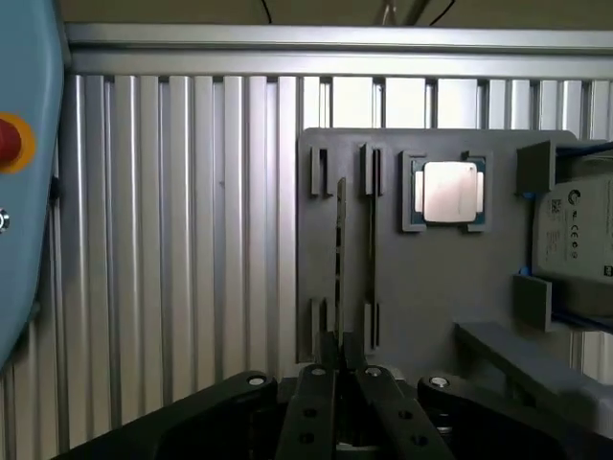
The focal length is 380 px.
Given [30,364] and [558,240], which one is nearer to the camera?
[558,240]

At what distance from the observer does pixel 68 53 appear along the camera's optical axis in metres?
0.249

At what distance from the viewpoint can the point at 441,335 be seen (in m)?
0.280

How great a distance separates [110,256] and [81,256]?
0.067 ft

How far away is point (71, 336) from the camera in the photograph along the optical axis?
282 millimetres

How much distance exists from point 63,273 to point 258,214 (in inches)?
6.03

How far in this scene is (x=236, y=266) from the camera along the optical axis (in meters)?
0.284

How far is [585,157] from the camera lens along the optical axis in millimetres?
226

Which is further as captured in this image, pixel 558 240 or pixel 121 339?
pixel 121 339

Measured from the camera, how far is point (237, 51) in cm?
28.0

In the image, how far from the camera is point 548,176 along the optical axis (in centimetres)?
24.1

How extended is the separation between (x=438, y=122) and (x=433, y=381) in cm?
22.9

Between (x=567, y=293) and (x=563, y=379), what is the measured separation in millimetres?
89

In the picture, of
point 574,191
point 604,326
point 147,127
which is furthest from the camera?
point 147,127

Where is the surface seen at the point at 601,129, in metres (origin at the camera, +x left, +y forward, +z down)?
(-0.227, 0.287, -0.080)

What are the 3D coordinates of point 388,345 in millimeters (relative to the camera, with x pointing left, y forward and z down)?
(-61, 279, 82)

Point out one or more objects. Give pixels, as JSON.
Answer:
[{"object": "ram", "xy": [341, 248]}]

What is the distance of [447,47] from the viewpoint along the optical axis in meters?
0.282
